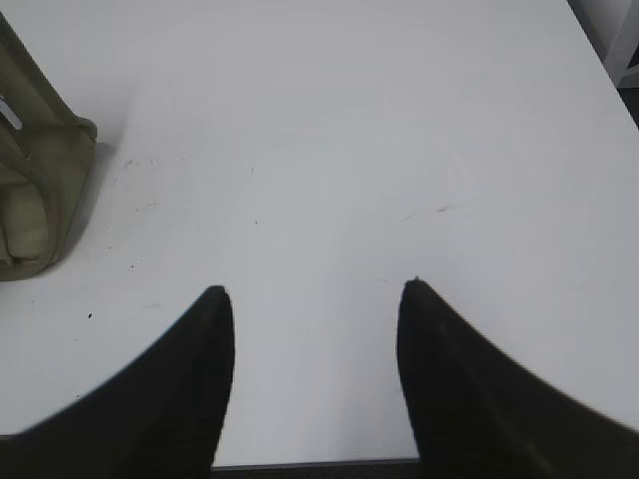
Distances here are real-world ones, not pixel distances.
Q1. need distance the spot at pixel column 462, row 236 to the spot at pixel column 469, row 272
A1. About 3.4 centimetres

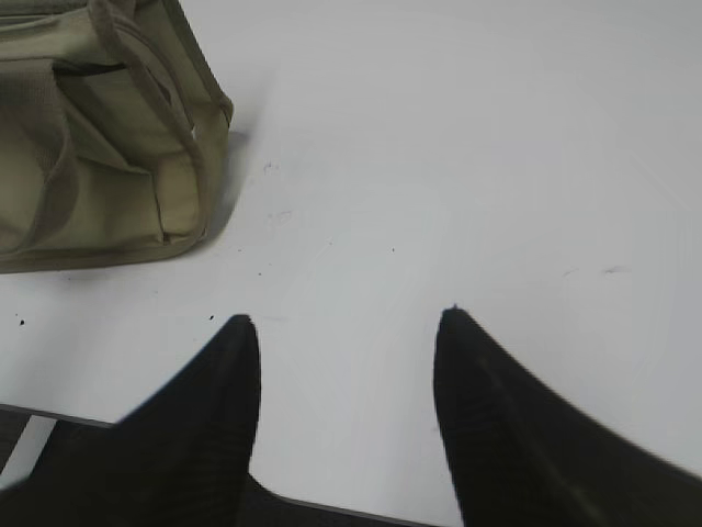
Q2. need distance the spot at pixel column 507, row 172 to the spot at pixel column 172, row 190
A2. About 27.6 centimetres

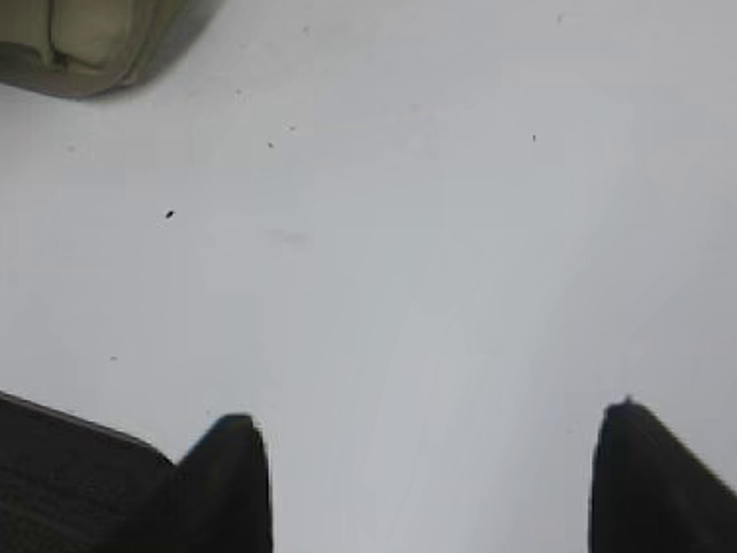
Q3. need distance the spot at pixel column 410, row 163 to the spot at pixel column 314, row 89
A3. About 5.3 centimetres

